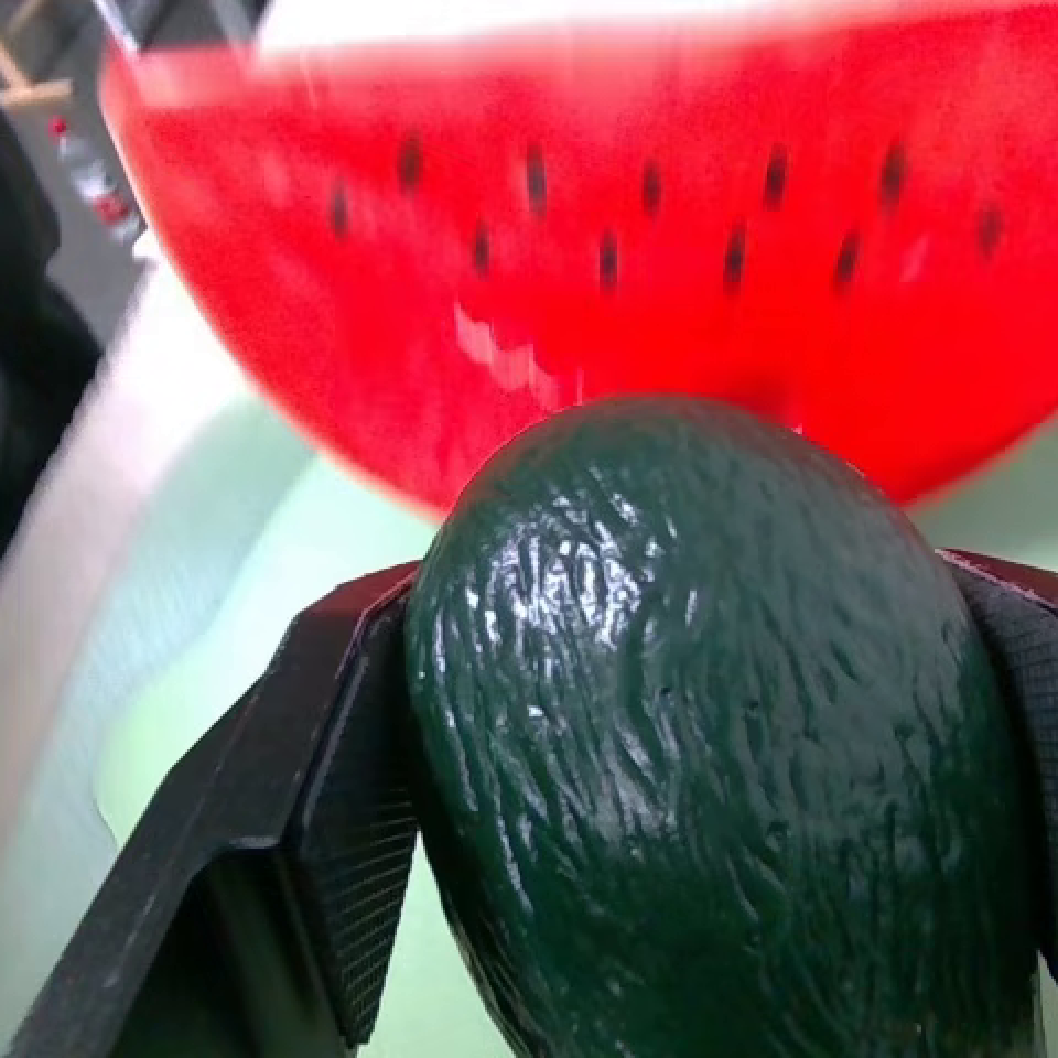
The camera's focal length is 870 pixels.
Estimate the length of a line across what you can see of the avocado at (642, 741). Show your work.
Actual size ~ 4.7 cm
Opposite edges: (420, 759), (1005, 713)
Apparent size = sqrt((1005 - 420)**2 + (759 - 713)**2) = 587 px
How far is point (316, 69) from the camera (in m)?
0.114
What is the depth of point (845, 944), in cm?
5.9
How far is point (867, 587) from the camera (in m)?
0.069
